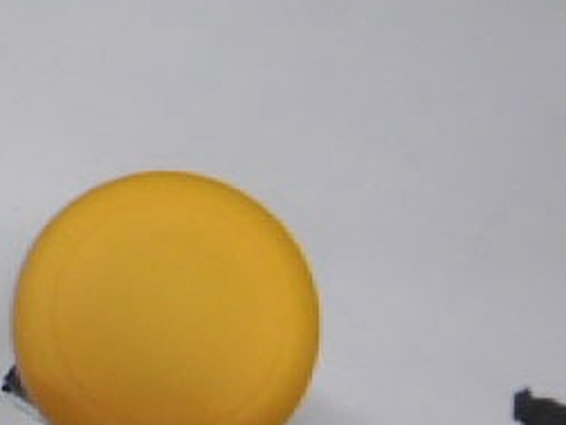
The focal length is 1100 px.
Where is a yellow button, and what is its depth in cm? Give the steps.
Pixel: (165, 306)
Endpoints: (14, 324), (317, 324)
Apparent span = 317 - 14 = 303 px
Real span ≈ 3.7 cm
Distance = focal length · real span / apparent span = 1100 · 3.7 / 303 = 13.4 cm
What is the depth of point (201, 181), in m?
0.142
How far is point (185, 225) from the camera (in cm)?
13.9
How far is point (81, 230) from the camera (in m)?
0.137
